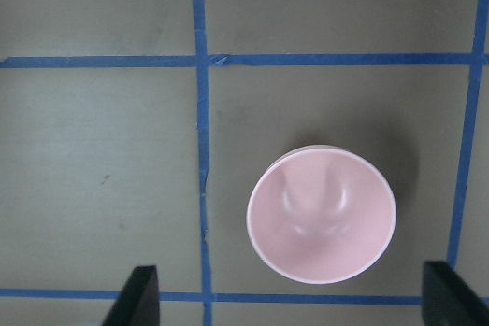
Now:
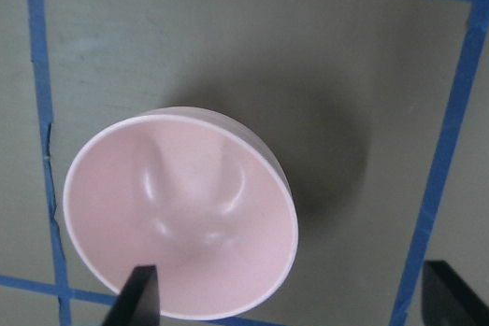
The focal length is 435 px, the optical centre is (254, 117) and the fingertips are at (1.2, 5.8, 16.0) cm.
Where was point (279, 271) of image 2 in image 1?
[383, 240]
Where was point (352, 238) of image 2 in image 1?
[414, 221]
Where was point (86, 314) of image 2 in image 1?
[223, 312]
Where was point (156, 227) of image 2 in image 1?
[292, 228]
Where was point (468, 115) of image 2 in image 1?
[476, 132]
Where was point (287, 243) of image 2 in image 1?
[388, 219]
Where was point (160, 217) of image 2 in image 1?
[293, 222]
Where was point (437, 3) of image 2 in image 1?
[449, 68]
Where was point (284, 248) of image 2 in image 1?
[386, 223]
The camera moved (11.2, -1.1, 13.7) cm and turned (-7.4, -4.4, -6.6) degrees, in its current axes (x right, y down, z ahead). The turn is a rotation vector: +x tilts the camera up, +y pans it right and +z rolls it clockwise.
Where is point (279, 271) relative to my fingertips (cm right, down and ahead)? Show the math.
In image 1: (383, 240)
Lens distortion: small
Corrected for the turn = (383, 240) rotated by (7.4, 4.4, 6.6) degrees = (404, 199)
Disparity in x = 404 − 279 = 125 px
Pixels from centre = 404 − 254 = 150 px
Depth = (focal length × move right − pixels from centre × move ahead) / disparity = (435 × 11.2 − 150 × 13.7) / 125 = (4872 − 2055) / 125 = 2817 / 125 = 22.5 cm
Right of the camera = (x − centre x) × depth / focal length = (279 − 254) × 22.5 / 435 = 1.3 cm
Down from the camera = (y − centre y) × depth / focal length = (271 − 117) × 22.5 / 435 = 8.0 cm
Offset = (right, down, depth) − fingertips = (1.3, 8.0, 22.5) − (1.2, 5.8, 16.0) = (0.1, 2.2, 6.5) cm
Between the fingers? no
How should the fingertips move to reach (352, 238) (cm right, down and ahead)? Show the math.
In image 1: (414, 221)
Lens distortion: small
Corrected for the turn = (414, 221) rotated by (7.4, 4.4, 6.6) degrees = (438, 185)
Disparity in x = 438 − 352 = 86 px
Pixels from centre = 438 − 254 = 184 px
Depth = (focal length × move right − pixels from centre × move ahead) / disparity = (435 × 11.2 − 184 × 13.7) / 86 = (4872 − 2520.8) / 86 = 2351.2 / 86 = 27.3 cm
Right of the camera = (x − centre x) × depth / focal length = (352 − 254) × 27.3 / 435 = 6.2 cm
Down from the camera = (y − centre y) × depth / focal length = (238 − 117) × 27.3 / 435 = 7.6 cm
Offset = (right, down, depth) − fingertips = (6.2, 7.6, 27.3) − (1.2, 5.8, 16.0) = (5.0, 1.8, 11.3) cm
Between the fingers? no
